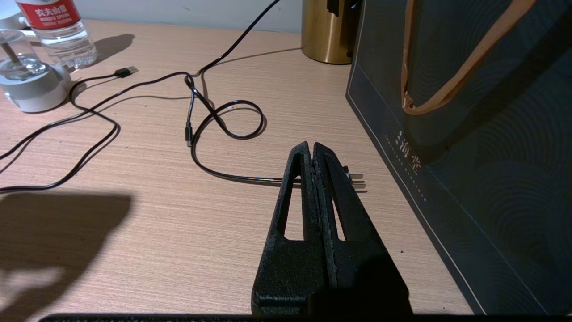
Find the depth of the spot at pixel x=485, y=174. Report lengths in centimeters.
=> 18.7 centimeters
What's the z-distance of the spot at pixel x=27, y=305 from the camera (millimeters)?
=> 212 millimeters
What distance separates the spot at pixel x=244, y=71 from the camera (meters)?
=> 0.453 meters
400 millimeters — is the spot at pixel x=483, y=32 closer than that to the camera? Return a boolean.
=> True
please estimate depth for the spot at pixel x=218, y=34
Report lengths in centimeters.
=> 54.5 centimeters
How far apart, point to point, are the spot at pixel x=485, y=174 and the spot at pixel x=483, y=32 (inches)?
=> 3.4 inches
